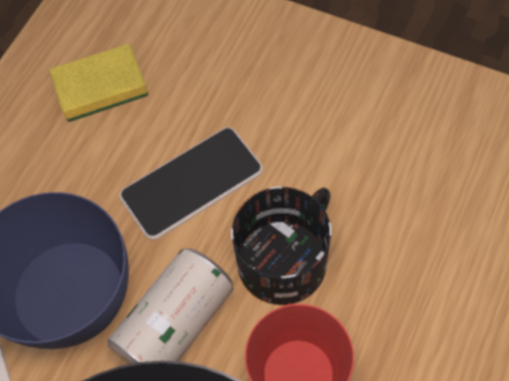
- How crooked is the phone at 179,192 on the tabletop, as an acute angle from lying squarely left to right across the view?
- 34°
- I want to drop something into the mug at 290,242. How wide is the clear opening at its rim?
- 92 mm
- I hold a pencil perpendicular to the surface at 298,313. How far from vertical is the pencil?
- 79°
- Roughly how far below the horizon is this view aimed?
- 62°
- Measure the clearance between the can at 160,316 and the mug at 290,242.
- 12 mm
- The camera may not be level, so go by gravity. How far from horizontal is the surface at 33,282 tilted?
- 0°
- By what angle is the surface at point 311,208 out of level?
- 90°
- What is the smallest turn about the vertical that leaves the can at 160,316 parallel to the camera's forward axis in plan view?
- 41°
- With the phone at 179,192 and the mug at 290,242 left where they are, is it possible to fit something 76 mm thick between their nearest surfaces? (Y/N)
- N
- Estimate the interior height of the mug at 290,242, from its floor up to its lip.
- 80 mm
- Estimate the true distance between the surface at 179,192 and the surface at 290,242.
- 134 mm
